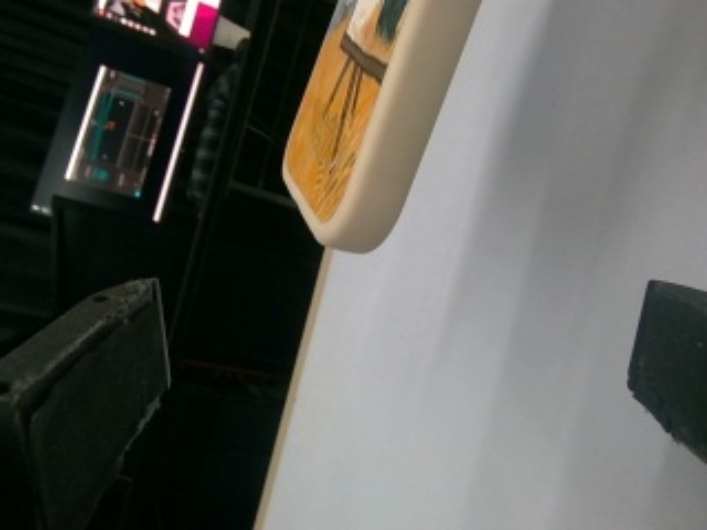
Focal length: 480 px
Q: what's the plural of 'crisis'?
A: Crises
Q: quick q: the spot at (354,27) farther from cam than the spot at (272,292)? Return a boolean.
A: false
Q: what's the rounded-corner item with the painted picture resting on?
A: The white table
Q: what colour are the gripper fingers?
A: Black
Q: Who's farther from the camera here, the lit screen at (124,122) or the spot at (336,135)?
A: the lit screen at (124,122)
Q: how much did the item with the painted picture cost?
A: Can't tell its price from the photo.
